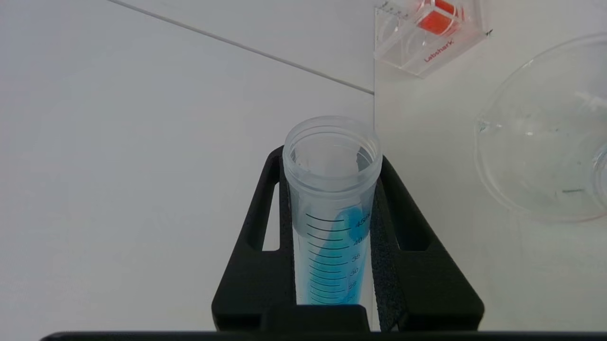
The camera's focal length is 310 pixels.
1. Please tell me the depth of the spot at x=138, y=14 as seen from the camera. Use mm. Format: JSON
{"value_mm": 344}
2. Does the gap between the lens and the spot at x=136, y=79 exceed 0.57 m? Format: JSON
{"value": false}
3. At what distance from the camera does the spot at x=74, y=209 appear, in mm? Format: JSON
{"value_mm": 280}
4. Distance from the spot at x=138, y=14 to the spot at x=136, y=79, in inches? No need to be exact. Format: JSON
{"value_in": 3}
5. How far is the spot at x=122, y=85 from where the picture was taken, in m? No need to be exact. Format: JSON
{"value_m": 0.32}
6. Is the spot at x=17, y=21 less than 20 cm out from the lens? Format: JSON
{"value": false}
